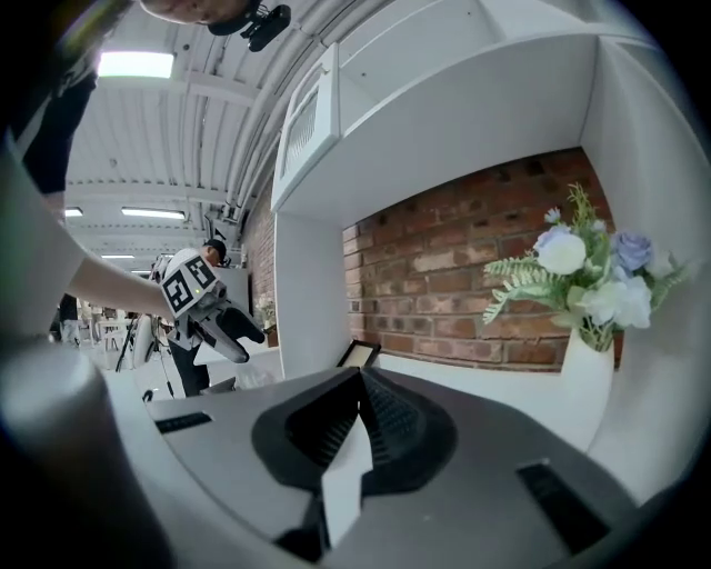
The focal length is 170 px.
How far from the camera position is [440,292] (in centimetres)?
40.9

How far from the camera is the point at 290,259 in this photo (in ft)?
1.44

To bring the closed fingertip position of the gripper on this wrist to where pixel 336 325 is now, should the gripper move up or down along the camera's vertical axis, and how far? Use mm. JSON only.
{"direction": "down", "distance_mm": 75}

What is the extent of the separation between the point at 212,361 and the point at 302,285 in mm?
686

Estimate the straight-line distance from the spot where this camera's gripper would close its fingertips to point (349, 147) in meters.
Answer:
0.31

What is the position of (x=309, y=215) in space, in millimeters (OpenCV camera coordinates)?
(-145, -206, 466)

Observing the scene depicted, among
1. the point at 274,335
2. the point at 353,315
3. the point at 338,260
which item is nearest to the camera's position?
the point at 338,260

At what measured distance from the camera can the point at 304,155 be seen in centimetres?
27.0

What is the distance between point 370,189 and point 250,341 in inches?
45.55

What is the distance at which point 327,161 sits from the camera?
266 mm

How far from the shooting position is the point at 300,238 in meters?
0.46

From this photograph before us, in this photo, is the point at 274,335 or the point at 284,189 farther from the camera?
the point at 274,335

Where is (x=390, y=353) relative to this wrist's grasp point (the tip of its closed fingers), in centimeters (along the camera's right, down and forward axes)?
(11.1, 17.3, 41.6)

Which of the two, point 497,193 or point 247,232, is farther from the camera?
point 247,232

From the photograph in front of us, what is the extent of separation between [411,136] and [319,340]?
52.3cm

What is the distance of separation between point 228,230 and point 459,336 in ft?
13.19

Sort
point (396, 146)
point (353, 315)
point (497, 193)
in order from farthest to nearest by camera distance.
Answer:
point (353, 315) > point (497, 193) > point (396, 146)

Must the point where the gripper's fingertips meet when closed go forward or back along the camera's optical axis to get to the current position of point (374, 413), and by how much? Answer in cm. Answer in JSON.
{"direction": "back", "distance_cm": 2.0}

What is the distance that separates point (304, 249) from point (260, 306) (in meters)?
1.01

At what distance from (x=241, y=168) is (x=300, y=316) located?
2421 mm

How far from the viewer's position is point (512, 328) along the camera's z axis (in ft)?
0.93

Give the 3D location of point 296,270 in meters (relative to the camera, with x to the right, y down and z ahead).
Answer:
(-0.173, -0.039, 0.449)

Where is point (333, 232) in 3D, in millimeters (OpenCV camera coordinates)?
(-84, -176, 553)

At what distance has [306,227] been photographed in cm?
47.9

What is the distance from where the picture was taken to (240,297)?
2.02 metres

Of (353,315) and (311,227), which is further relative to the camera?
(353,315)

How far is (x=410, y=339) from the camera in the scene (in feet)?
1.54
